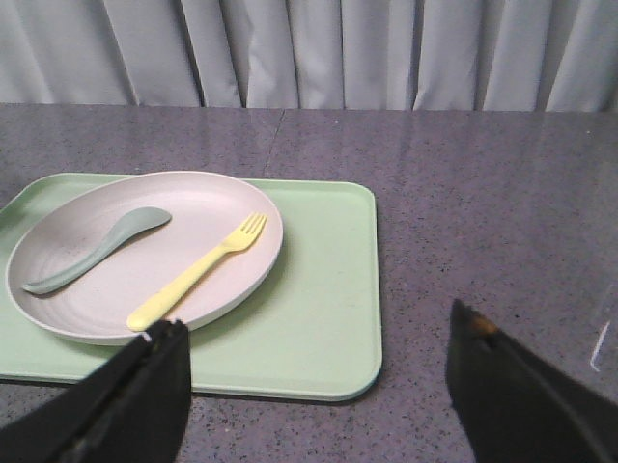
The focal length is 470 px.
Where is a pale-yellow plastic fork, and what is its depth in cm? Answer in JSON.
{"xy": [243, 236], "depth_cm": 44.4}
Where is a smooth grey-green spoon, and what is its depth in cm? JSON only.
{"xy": [142, 219], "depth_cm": 45.7}
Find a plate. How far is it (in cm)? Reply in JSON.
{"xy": [207, 203], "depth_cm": 49.4}
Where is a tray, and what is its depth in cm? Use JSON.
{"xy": [303, 340], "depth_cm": 35.4}
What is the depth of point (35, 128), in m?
0.69
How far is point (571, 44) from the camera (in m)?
0.64
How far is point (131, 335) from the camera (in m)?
0.33
